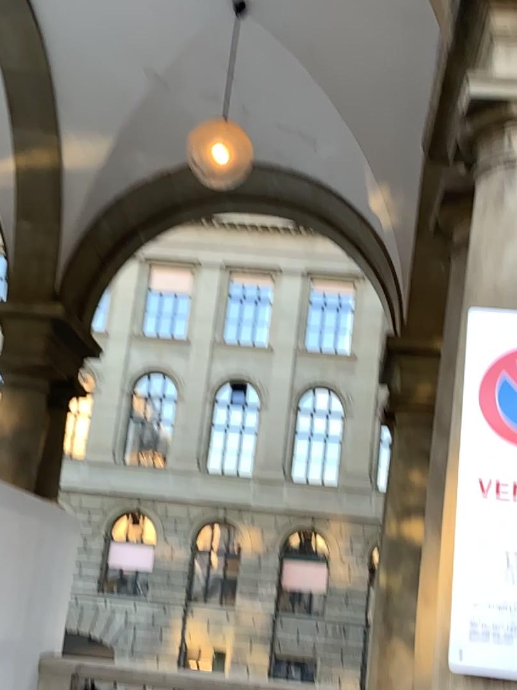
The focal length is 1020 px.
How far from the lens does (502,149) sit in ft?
10.6

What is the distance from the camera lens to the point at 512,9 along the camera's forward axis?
3.31m

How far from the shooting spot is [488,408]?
292cm

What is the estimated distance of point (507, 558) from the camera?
2795 millimetres

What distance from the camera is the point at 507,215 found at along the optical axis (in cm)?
316
